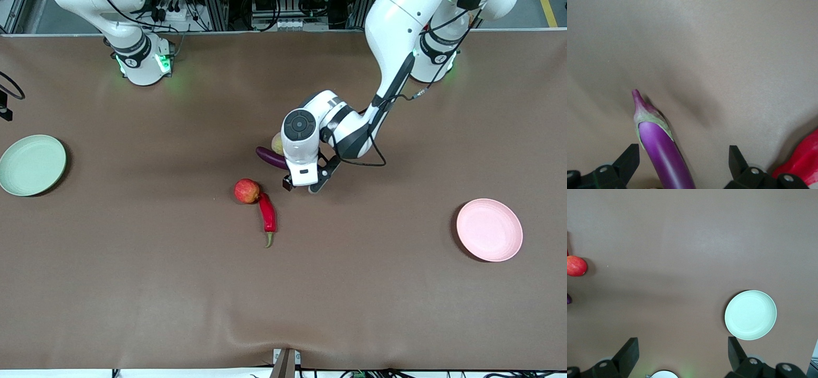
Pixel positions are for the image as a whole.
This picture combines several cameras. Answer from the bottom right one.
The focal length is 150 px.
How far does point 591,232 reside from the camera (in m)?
0.585

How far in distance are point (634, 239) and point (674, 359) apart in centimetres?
55.2

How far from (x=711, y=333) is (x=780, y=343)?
327mm

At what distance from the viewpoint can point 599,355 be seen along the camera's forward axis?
0.686m

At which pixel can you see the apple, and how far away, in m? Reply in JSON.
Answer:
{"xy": [575, 265], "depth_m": 0.553}

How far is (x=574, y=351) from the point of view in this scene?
0.678 metres

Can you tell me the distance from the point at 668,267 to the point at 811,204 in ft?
2.009

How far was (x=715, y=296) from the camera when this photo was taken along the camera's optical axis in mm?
649

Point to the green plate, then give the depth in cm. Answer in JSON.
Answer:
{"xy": [750, 314], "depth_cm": 66.3}

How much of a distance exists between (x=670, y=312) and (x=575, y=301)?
0.406 metres

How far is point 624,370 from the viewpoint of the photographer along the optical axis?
4.69 inches

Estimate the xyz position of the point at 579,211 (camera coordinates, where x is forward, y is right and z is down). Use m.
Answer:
(0.570, -0.432, -0.275)

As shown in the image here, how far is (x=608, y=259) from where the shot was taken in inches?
23.87

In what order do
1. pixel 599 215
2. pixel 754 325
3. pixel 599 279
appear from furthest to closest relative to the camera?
1. pixel 754 325
2. pixel 599 279
3. pixel 599 215

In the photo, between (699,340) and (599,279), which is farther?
(699,340)

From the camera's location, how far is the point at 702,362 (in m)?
0.708

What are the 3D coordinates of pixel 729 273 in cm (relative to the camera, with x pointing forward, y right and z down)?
(63.2, 14.8, -4.4)

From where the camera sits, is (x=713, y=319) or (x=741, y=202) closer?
(x=741, y=202)

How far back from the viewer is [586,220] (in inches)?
22.69
